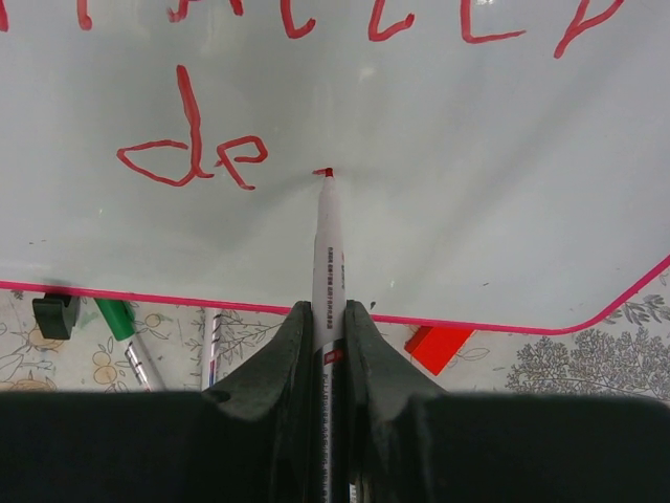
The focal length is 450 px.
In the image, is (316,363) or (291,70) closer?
(316,363)

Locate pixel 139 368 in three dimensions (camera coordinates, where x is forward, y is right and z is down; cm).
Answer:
(26.0, -11.4, 6.8)

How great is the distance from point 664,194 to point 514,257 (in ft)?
0.222

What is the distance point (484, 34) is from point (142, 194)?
0.141 meters

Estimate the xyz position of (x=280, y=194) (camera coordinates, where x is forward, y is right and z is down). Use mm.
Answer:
(190, -23, -24)

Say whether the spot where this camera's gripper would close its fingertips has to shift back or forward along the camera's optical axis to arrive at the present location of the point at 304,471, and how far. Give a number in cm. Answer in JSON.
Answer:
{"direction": "back", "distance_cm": 5.7}

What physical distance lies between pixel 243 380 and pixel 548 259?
7.65 inches

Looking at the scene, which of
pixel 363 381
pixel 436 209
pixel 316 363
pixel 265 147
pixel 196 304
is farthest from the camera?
pixel 196 304

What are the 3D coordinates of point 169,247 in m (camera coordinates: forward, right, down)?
(0.213, -0.078, -0.002)

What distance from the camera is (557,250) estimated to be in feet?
0.740

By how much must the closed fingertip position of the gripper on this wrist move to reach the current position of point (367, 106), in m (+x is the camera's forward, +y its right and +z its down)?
(0.011, 0.014, -0.071)

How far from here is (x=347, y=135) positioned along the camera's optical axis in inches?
6.66

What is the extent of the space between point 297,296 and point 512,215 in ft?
0.381

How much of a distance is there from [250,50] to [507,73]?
3.35 inches

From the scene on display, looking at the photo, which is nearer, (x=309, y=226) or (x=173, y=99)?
(x=173, y=99)

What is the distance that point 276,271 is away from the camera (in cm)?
23.0

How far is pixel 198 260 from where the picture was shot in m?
0.221

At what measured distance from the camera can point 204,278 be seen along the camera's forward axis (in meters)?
0.232

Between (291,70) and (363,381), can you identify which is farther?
(291,70)

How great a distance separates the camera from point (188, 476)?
1.37 inches

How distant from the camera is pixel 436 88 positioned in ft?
0.510

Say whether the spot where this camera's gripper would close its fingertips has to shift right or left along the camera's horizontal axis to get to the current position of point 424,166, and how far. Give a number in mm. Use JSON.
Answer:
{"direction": "right", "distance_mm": 38}

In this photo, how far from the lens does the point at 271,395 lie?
75mm

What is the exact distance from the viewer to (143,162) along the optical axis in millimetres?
174

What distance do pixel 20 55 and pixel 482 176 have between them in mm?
167

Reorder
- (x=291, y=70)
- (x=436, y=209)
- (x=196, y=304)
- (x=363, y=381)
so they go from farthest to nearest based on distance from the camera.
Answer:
(x=196, y=304) > (x=436, y=209) > (x=291, y=70) > (x=363, y=381)

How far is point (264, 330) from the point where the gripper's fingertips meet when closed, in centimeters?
14.4
